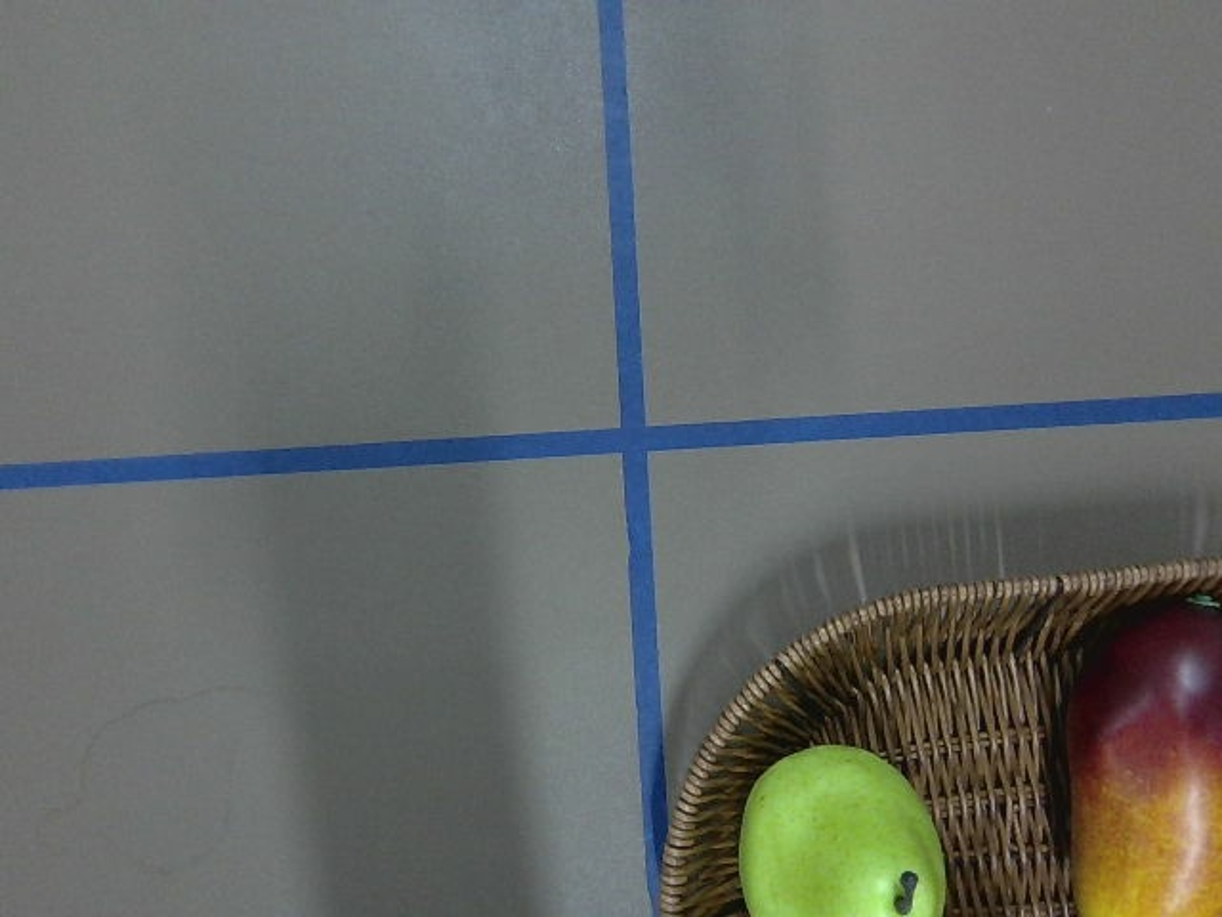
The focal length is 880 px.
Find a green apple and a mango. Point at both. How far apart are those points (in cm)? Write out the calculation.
Green apple: pixel (839, 839), depth ≈ 27.6 cm
Mango: pixel (1148, 767), depth ≈ 29.1 cm
Offset in the image plane ≈ 10.8 cm
Depth offset = 29.1 − 27.6 = 1.5 cm
Distance = √(offset in the image plane² + depth offset²) = √(10.8² + 1.5²) = 10.9 cm
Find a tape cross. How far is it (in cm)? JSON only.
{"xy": [631, 438], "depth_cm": 35.3}
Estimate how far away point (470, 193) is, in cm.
35.3
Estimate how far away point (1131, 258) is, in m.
0.352
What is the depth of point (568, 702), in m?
0.352
